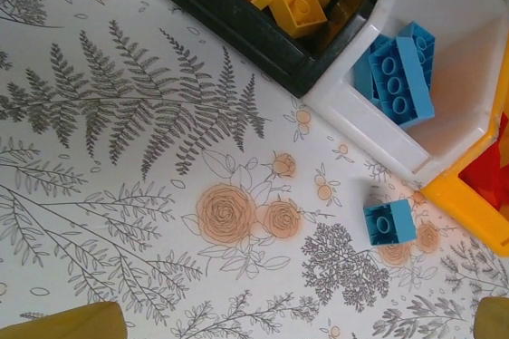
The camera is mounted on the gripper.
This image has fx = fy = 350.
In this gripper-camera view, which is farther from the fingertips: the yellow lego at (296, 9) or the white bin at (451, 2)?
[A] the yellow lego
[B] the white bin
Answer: B
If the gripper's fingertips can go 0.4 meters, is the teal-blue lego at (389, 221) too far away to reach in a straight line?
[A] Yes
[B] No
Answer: B
